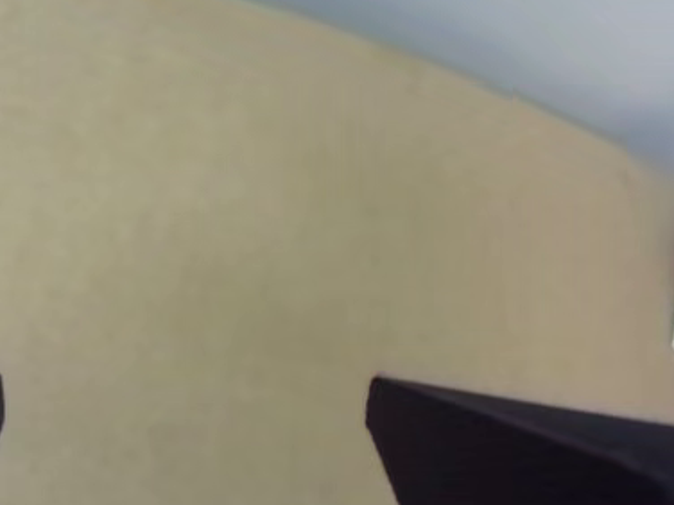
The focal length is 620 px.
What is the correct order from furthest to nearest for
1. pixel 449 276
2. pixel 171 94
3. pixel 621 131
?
pixel 621 131, pixel 449 276, pixel 171 94

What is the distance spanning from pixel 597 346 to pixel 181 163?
36.5cm

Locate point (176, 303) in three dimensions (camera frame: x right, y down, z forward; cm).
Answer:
(-8.4, 2.7, 31.9)

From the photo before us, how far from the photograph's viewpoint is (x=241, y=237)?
0.354 meters

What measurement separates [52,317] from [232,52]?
0.223 metres

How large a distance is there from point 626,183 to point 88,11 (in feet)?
1.788

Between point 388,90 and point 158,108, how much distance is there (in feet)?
0.620

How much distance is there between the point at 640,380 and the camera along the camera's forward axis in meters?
0.507

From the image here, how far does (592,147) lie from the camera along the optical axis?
0.601m

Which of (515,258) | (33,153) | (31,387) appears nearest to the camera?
(31,387)

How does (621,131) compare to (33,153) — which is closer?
(33,153)

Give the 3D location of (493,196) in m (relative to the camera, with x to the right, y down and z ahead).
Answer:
(0.127, -0.043, 0.484)

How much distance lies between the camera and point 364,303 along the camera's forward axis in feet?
1.249

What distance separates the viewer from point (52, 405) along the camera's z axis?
266 millimetres

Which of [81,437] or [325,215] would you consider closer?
[81,437]

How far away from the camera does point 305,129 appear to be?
16.17 inches

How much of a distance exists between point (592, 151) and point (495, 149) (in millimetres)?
161

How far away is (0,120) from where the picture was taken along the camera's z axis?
0.304m

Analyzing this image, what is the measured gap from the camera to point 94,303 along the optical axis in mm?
295

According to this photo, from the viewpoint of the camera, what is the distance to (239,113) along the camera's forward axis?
0.388 m

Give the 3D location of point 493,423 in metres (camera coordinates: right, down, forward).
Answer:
(0.022, 0.023, 0.079)

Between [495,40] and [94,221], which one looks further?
[495,40]

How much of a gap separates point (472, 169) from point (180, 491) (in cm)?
32.7
